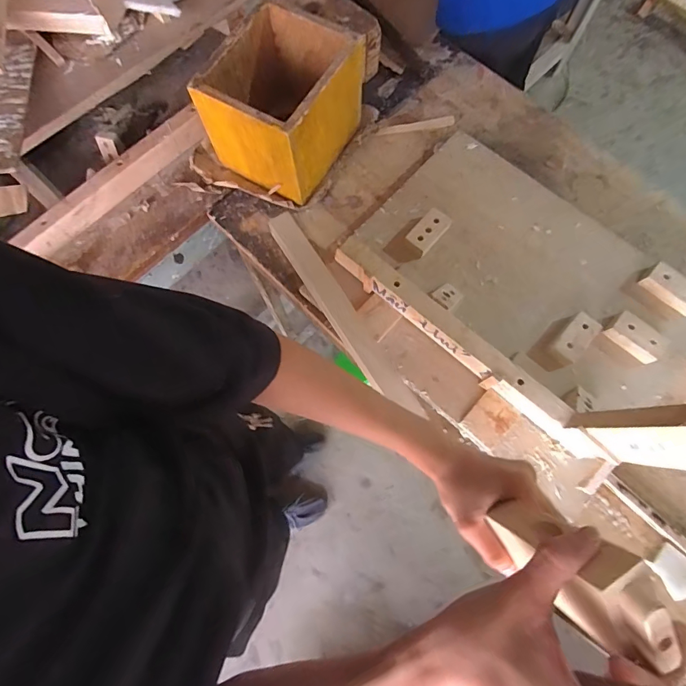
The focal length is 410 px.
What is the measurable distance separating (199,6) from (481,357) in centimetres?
78.9

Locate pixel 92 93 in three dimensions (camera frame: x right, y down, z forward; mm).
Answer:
(-410, -409, 666)

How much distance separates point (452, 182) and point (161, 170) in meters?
0.54

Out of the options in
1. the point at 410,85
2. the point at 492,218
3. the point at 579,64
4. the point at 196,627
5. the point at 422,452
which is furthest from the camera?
the point at 579,64

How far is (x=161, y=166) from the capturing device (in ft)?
2.53

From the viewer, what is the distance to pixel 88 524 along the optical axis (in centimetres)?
25.1

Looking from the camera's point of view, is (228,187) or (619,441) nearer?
(619,441)

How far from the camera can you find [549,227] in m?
0.69

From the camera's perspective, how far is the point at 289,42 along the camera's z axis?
69.1cm

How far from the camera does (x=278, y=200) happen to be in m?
0.73

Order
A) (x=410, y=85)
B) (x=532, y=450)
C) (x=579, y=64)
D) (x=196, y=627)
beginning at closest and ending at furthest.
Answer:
(x=196, y=627) < (x=532, y=450) < (x=410, y=85) < (x=579, y=64)

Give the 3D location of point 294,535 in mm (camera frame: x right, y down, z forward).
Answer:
(-157, 624, 1321)

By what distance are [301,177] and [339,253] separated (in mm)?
166

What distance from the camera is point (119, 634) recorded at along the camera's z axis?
9.17 inches

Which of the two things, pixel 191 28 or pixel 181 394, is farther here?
pixel 191 28

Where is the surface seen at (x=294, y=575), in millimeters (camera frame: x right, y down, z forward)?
(-153, 736, 1287)

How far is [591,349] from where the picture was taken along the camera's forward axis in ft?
2.02

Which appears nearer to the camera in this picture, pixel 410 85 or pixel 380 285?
pixel 380 285

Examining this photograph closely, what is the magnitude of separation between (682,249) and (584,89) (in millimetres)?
1719

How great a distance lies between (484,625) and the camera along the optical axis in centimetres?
22.0

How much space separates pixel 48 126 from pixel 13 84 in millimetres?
83

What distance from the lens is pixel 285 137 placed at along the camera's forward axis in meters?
0.58

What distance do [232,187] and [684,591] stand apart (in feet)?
3.05
